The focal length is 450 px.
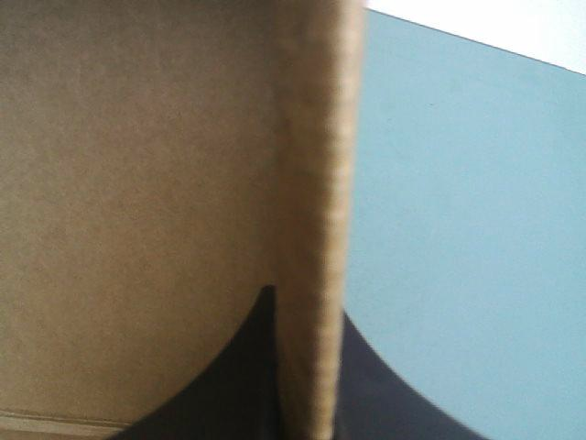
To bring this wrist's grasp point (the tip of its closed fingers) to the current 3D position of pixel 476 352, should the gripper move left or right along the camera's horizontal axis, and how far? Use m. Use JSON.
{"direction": "right", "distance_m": 0.169}

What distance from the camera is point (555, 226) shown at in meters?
0.468

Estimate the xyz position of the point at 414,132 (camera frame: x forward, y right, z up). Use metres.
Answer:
(0.493, 0.133, 0.072)

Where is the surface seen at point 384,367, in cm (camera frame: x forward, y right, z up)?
(8.2, 1.7, -3.0)

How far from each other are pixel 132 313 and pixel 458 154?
0.412 metres

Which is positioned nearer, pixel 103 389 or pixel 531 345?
pixel 103 389

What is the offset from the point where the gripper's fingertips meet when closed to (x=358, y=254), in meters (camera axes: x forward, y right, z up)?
(0.322, 0.064, -0.022)

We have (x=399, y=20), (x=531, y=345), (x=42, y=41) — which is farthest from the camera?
(x=399, y=20)

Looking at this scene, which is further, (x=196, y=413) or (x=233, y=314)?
(x=233, y=314)

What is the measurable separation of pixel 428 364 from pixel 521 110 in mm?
298

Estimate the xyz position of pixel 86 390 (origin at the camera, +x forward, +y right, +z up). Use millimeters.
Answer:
(165, -74, -69)

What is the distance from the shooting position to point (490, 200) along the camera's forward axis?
47.3 centimetres

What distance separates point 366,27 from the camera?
0.531m

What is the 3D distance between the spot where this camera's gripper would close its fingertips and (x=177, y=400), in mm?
56

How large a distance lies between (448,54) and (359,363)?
51.6cm

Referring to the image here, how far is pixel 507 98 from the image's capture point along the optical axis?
0.515 m

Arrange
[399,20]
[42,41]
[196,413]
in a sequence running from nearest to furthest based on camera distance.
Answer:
[196,413] → [42,41] → [399,20]

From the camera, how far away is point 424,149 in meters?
0.487

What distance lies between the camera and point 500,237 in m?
0.460

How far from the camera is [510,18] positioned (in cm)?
54.7

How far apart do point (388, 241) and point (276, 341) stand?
37.4 centimetres

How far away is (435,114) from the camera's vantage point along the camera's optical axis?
0.502m

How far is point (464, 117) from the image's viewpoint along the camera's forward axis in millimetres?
503

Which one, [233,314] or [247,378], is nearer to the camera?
[247,378]

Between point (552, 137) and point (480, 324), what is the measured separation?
0.228 meters

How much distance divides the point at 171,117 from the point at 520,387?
0.413m

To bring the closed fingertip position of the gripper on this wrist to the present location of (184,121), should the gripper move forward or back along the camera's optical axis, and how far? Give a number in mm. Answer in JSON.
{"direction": "forward", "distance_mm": 25}
